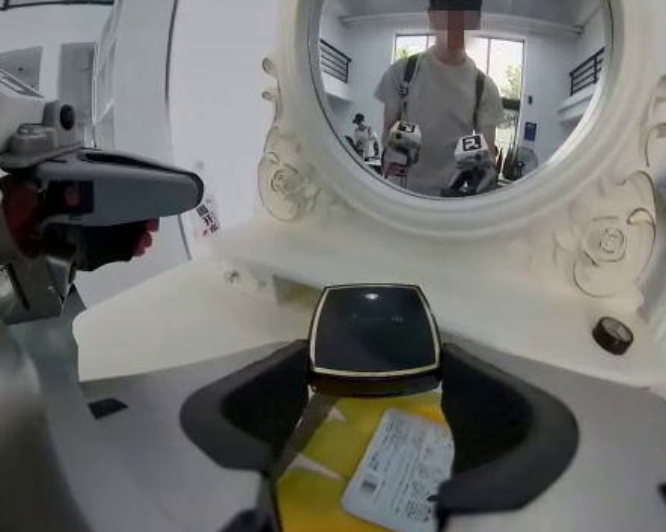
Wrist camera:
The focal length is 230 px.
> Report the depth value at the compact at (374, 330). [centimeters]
~10.9 centimeters.
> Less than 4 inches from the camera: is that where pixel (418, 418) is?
No.
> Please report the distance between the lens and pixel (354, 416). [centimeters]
~22.3 centimeters.
